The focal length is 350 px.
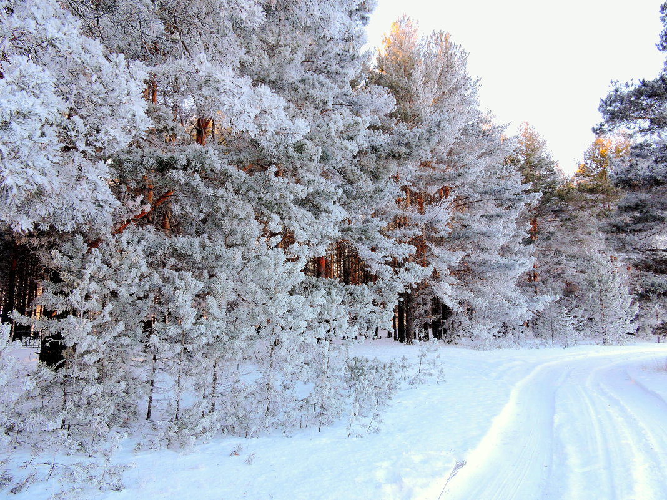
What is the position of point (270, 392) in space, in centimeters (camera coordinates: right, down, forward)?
(-83, 189, 467)

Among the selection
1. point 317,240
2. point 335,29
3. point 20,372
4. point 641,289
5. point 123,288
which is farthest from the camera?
point 641,289

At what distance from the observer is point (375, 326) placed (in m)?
7.82

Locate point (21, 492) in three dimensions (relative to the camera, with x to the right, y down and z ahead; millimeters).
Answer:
(-2422, 1881, 2748)

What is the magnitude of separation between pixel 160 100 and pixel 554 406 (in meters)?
10.2

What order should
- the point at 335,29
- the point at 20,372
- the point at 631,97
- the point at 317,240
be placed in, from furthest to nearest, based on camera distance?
the point at 631,97, the point at 317,240, the point at 335,29, the point at 20,372

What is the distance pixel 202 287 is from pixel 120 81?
2559 mm

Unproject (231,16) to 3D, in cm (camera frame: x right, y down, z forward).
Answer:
(-150, -344, 521)

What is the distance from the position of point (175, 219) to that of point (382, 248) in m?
5.29

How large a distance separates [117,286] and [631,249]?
16.6 m

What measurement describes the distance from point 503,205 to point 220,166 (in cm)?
1357

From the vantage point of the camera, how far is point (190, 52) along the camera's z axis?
506 cm

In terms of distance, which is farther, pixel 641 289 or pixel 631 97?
pixel 641 289

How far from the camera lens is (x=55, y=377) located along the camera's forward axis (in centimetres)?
420

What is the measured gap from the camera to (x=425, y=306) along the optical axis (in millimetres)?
16844

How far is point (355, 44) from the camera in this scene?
30.4ft

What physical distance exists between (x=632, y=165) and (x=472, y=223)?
518 centimetres

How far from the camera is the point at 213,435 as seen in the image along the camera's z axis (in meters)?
4.20

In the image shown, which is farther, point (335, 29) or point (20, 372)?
point (335, 29)

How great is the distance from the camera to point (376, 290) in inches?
385

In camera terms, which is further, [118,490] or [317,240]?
[317,240]

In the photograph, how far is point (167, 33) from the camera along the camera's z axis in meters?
5.33

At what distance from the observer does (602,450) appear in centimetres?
400
